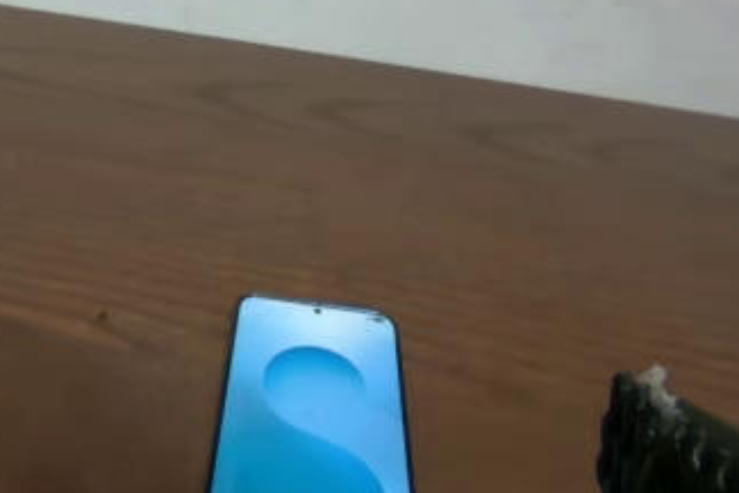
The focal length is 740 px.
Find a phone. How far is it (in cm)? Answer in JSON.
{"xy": [310, 487], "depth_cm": 26.4}
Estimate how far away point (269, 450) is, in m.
0.274
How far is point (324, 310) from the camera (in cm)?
34.2
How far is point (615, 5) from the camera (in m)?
0.584
